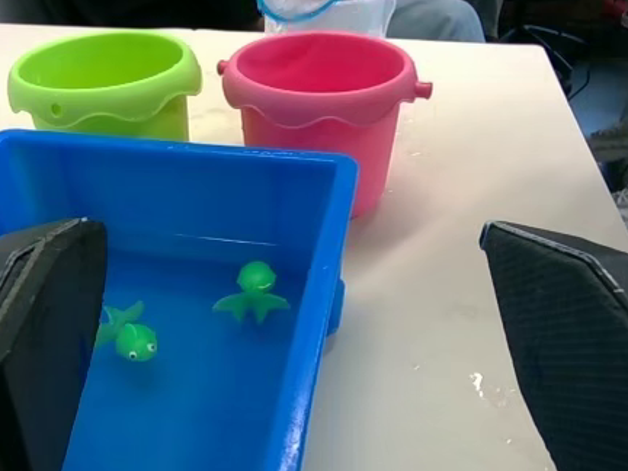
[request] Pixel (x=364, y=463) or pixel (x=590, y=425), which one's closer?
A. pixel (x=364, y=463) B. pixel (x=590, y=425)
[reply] B.
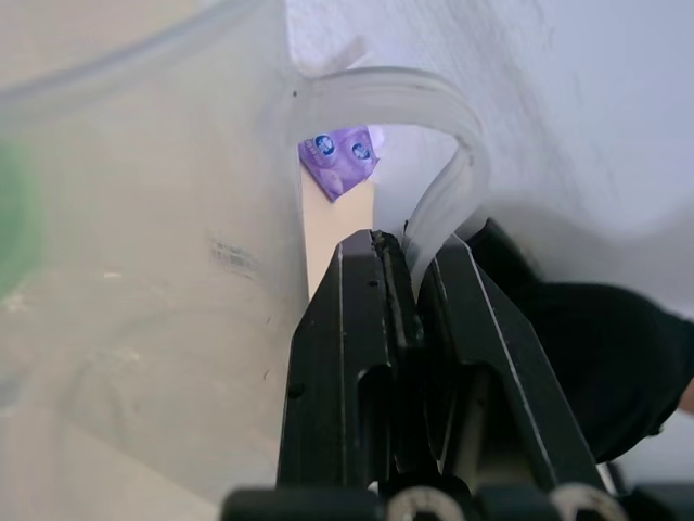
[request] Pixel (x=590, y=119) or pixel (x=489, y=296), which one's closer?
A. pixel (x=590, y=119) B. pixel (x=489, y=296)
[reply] B.
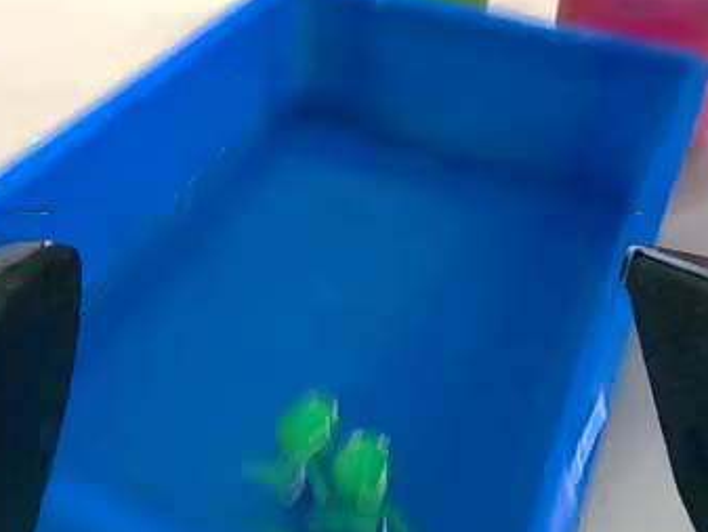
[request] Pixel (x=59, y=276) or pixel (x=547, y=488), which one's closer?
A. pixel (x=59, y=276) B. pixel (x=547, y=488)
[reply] A.
